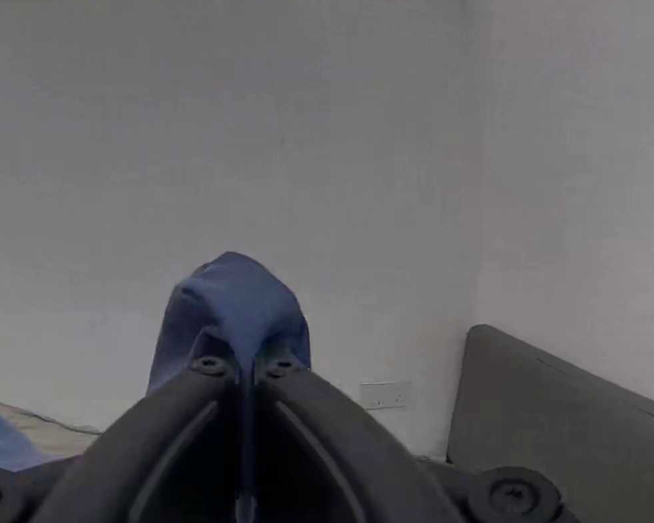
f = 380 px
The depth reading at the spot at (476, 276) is 48.2 inches.
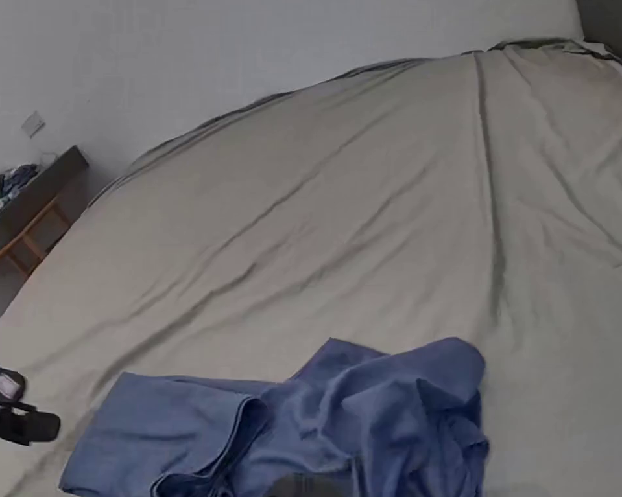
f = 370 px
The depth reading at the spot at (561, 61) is 33.7 inches.
